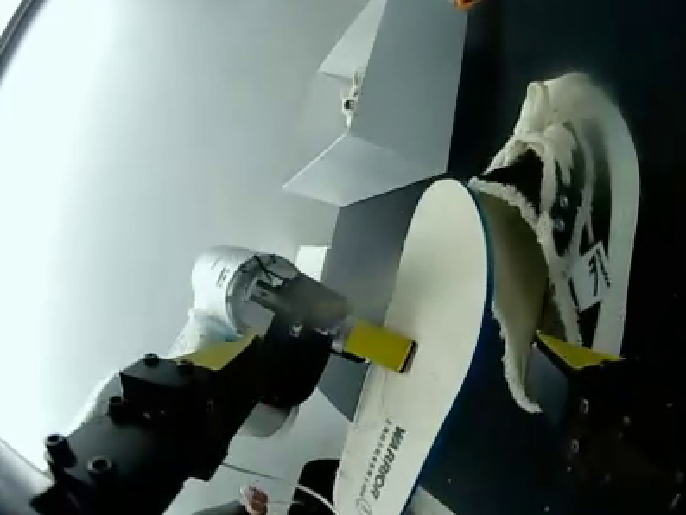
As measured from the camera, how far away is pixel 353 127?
0.395 meters

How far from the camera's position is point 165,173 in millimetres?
1418

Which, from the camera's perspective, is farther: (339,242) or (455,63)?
(339,242)

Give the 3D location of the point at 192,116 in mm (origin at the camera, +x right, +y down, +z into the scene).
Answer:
(-693, -599, 1441)

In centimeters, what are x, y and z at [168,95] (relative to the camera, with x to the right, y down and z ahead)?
(-81.7, -68.8, 139.1)

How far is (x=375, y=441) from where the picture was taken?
0.200 m

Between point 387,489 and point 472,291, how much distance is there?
0.405 ft

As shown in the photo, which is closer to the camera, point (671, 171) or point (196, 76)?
point (671, 171)

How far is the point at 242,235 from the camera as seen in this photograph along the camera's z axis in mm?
1563

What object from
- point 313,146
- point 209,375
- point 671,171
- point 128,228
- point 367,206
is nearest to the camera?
point 209,375

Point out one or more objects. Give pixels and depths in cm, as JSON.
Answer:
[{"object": "insole", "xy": [415, 374], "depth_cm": 19.3}]

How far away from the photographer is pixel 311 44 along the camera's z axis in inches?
63.57

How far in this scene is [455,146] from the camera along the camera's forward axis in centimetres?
43.7

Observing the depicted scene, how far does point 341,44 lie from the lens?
0.629 m

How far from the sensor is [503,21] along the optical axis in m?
0.375

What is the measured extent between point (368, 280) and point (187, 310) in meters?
1.165

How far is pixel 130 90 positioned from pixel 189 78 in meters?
0.291

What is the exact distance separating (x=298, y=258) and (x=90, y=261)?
37.77 inches
